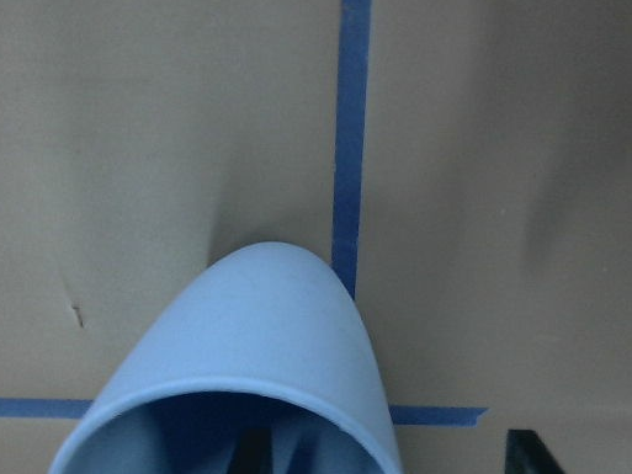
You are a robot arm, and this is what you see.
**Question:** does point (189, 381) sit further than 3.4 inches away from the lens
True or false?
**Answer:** true

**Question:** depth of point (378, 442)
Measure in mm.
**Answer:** It's about 120 millimetres away.

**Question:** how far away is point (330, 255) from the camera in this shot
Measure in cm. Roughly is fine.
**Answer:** 22 centimetres from the camera.

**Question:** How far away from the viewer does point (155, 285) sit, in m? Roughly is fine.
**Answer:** The camera is 0.22 metres from point (155, 285).

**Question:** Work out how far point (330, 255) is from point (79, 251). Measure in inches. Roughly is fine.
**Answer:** The distance is about 4 inches.

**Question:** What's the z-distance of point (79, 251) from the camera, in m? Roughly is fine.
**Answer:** About 0.22 metres.

